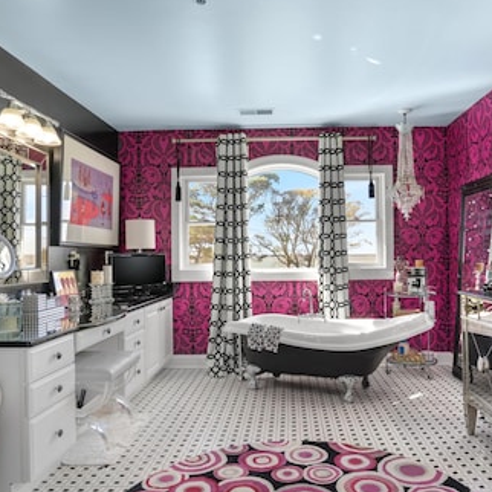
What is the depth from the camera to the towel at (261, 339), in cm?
394.6
